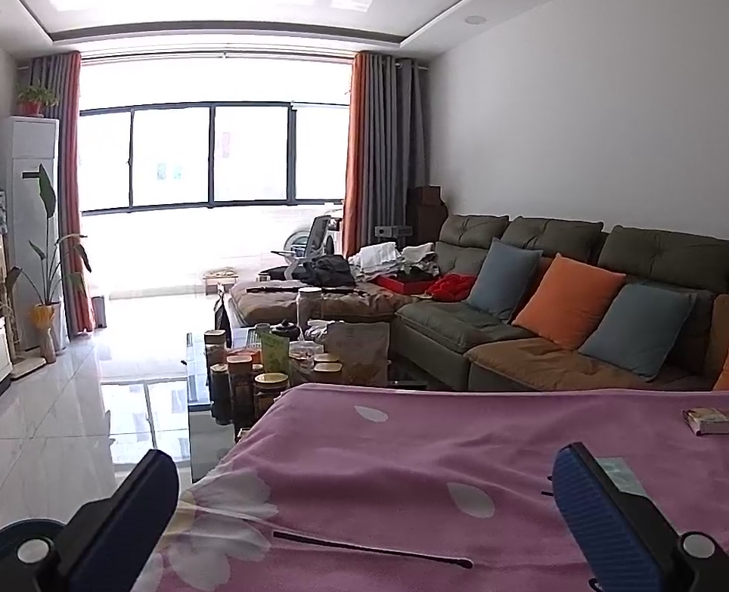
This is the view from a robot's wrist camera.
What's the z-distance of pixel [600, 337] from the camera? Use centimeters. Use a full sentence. The depth of pixel [600, 337] is 154.1 centimeters.
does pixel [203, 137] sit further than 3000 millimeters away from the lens yes
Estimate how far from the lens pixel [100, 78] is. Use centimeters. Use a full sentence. Looking through the camera, pixel [100, 78] is about 340.2 centimeters away.
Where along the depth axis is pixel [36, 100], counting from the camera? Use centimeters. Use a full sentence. Pixel [36, 100] lies at roughly 251.6 centimeters from the camera.
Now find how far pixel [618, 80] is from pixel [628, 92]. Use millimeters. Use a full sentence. Pixel [628, 92] and pixel [618, 80] are 97 millimeters apart.
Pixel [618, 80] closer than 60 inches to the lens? no
